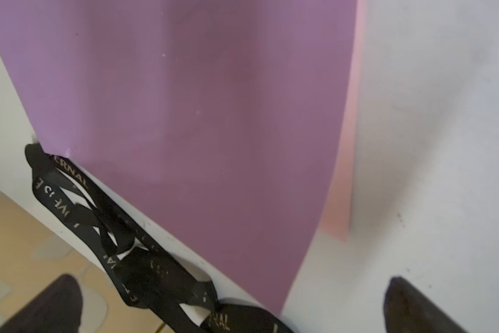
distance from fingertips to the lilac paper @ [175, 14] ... 118 mm.
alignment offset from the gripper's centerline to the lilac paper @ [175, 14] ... Left by 26 mm, then up by 65 mm.
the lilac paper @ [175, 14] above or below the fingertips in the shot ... Above.
